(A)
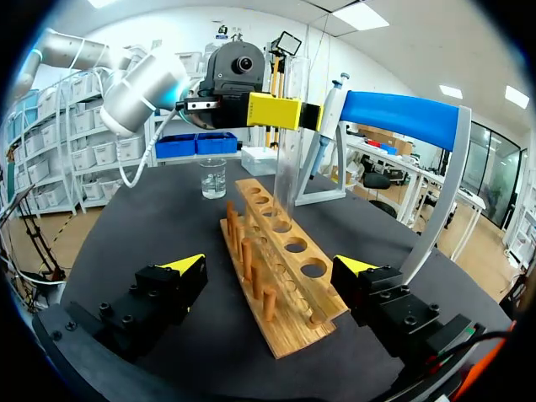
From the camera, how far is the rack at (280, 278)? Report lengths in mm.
206 millimetres
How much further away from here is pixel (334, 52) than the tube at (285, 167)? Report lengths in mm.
1902 millimetres
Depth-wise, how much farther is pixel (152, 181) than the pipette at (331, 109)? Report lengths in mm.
190 millimetres
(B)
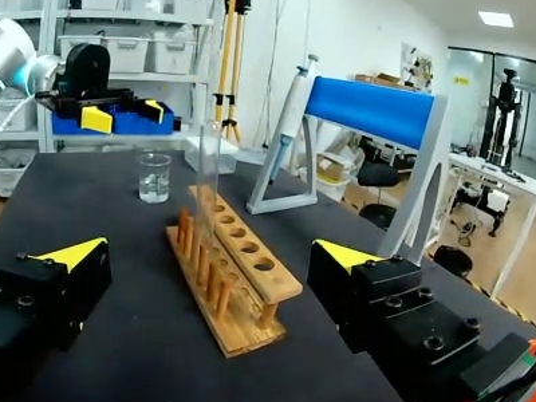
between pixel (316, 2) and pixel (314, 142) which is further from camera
pixel (316, 2)
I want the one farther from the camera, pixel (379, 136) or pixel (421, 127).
pixel (379, 136)
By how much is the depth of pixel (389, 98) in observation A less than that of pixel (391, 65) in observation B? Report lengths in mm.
3406 millimetres
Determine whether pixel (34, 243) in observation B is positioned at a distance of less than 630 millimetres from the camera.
yep
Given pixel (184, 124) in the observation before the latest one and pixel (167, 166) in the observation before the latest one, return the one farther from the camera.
pixel (184, 124) in the observation before the latest one
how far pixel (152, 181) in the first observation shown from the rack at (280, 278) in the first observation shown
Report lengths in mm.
489 millimetres
